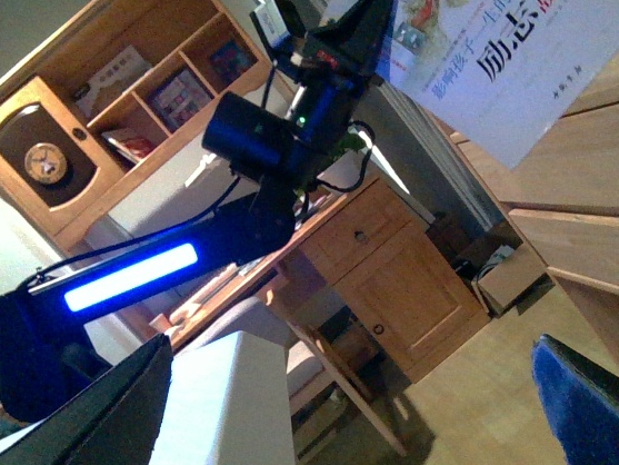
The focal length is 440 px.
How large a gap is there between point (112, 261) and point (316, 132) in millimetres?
211

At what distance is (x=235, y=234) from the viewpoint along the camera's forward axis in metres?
0.393

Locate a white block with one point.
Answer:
(226, 425)

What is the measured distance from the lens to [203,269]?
39.2 centimetres

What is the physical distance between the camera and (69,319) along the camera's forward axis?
38.5 centimetres

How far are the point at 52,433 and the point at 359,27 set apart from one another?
0.343 metres

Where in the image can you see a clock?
(48,162)

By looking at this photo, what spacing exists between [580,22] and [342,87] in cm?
17.1

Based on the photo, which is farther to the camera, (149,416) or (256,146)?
(256,146)

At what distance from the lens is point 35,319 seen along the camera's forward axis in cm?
38.0

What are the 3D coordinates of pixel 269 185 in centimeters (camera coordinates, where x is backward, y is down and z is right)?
(-39.9, -4.2, -3.6)

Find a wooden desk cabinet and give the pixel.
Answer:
(402, 280)

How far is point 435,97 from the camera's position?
34.0 centimetres

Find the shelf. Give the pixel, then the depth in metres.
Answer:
[602,200], 0.562 metres

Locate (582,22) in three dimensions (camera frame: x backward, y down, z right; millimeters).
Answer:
(-291, -137, 179)

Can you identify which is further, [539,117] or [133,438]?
[539,117]

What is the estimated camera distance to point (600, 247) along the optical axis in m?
0.641

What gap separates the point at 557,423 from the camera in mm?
91

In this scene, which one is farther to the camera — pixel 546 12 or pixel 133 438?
pixel 546 12

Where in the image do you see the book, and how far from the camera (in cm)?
(513, 56), 31.0 cm

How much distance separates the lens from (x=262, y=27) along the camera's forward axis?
0.391 meters

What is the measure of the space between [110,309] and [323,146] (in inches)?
9.38
